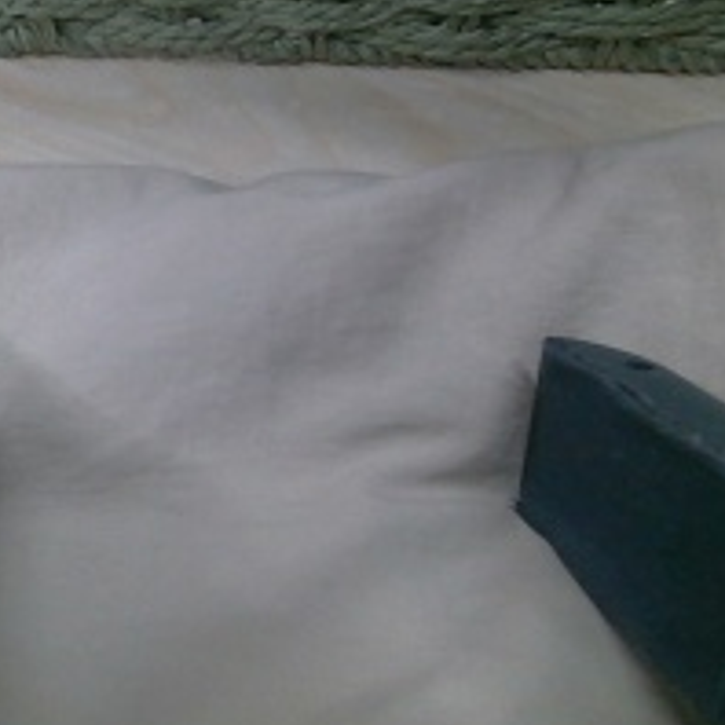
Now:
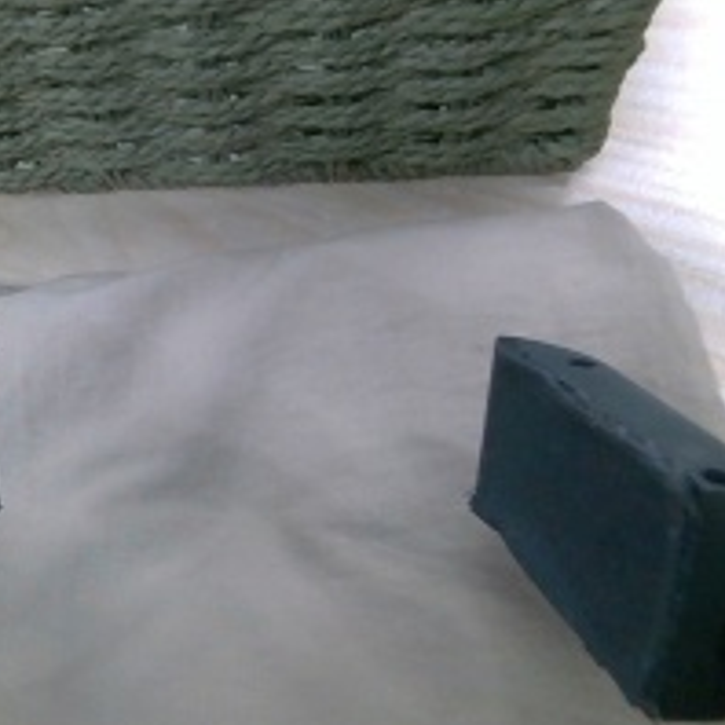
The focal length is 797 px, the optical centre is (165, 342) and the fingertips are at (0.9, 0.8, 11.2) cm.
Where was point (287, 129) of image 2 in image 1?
out of view
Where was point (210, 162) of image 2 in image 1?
[452, 31]
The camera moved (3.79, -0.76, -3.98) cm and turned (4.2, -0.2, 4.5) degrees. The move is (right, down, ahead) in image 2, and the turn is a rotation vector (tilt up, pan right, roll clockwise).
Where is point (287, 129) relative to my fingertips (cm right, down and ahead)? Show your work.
Same point in image 1: out of view, so can't triangulate
Depth by eye: about 17.6 cm
Right of the camera = (x - centre x) * depth / focal length = (287 - 165) * 17.6 / 797 = 2.7 cm
Down from the camera = (y - centre y) * depth / focal length = (129 - 342) * 17.6 / 797 = -4.7 cm
Offset = (right, down, depth) - fingertips = (2.7, -4.7, 17.6) - (0.9, 0.8, 11.2) = (1.8, -5.5, 6.4) cm
Between the fingers? no
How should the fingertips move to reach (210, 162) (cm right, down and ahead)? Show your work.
Same point in image 1: (452, 31)
Lens distortion: small
Without the rotation = (452, 31) rotated by (-4.2, 0.2, -4.5) degrees = (425, 75)
Disparity in x = 425 - 210 = 215 px
Pixels from centre = 425 - 165 = 260 px
Depth = (focal length * move right - pixels from centre * move ahead) / disparity = (797 * 3.79 - 260 * (-3.98)) / 215 = (3020.63 - (-1034.8)) / 215 = 4055.43 / 215 = 18.9 cm
Right of the camera = (x - centre x) * depth / focal length = (210 - 165) * 18.9 / 797 = 1.1 cm
Down from the camera = (y - centre y) * depth / focal length = (162 - 342) * 18.9 / 797 = -4.3 cm
Offset = (right, down, depth) - fingertips = (1.1, -4.3, 18.9) - (0.9, 0.8, 11.2) = (0.2, -5.1, 7.7) cm
Between the fingers? no
